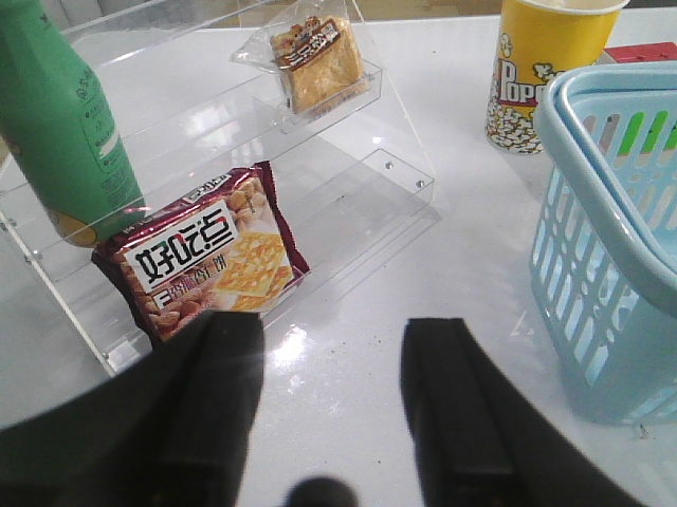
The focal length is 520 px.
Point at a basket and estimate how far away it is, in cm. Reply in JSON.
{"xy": [605, 242], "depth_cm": 28.5}
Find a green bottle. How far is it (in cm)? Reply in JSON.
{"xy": [57, 126], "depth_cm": 31.2}
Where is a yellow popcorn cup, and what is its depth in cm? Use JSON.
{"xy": [548, 37], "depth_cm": 49.9}
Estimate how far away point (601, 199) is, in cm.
29.3
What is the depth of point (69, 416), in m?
0.07
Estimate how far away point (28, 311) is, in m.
0.47
